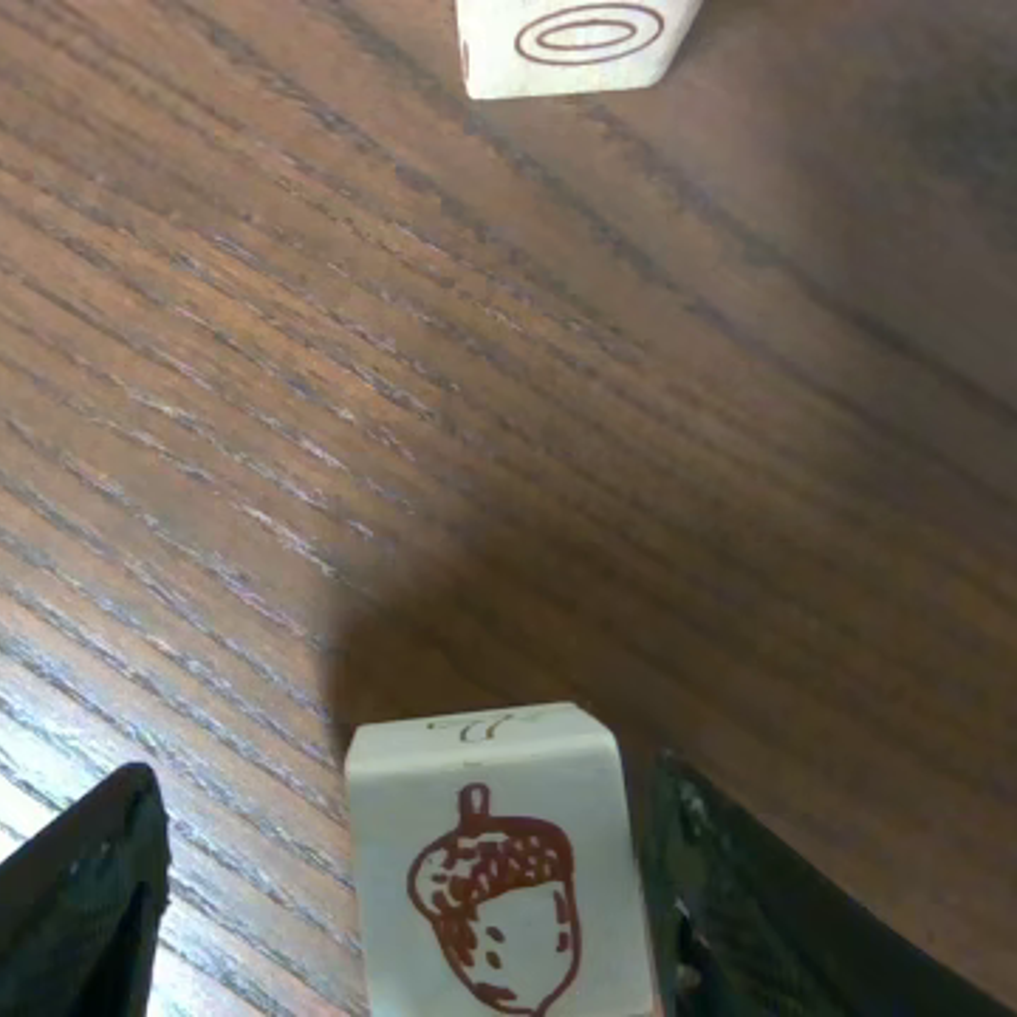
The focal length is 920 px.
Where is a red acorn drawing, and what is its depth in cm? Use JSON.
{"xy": [492, 894], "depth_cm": 9.7}
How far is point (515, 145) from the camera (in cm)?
13.7
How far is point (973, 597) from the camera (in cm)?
13.0
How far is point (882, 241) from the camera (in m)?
0.134
